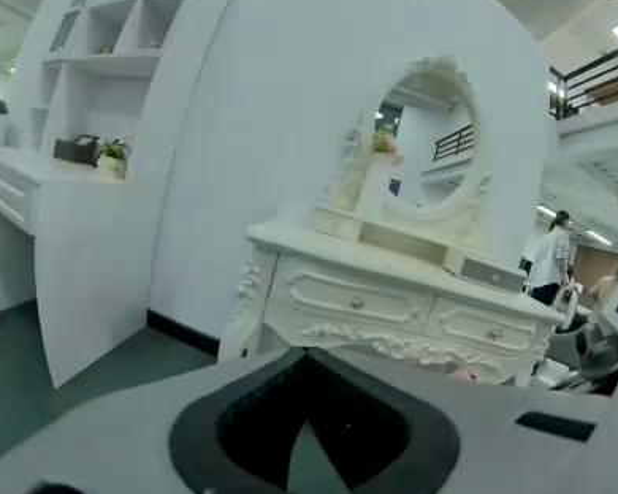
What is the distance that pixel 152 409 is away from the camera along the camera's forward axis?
56 millimetres

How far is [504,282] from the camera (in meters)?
0.629

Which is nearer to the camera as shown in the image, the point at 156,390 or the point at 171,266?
the point at 156,390

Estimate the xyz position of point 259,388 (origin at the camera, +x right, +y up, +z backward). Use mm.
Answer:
(-16, -48, -74)

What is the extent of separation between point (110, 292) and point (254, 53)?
1178 millimetres

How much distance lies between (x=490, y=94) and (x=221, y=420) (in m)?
1.326

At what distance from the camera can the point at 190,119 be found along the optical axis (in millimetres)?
911

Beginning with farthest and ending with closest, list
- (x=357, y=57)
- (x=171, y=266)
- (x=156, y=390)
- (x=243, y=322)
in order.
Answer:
(x=171, y=266)
(x=357, y=57)
(x=243, y=322)
(x=156, y=390)

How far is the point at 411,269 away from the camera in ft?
1.918

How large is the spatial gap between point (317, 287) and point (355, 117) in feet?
2.354

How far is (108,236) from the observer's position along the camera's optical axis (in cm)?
72.3

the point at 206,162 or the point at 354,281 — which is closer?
the point at 354,281

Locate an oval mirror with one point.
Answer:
(425,135)

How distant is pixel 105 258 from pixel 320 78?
1109 mm

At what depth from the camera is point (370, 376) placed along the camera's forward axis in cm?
8.3

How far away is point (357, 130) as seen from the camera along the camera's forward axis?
33.08 inches

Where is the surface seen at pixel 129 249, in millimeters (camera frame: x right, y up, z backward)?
(-742, -19, -852)

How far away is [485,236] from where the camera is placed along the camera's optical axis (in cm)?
88.4
